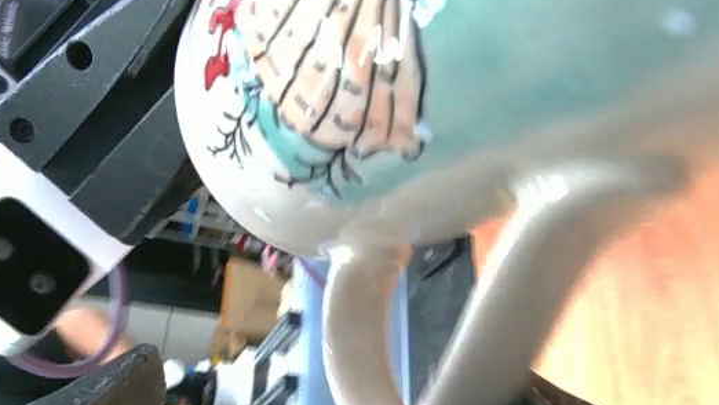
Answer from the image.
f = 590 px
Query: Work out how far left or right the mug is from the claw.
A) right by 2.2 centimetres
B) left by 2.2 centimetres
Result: A) right by 2.2 centimetres
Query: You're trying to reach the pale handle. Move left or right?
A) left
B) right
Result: B) right
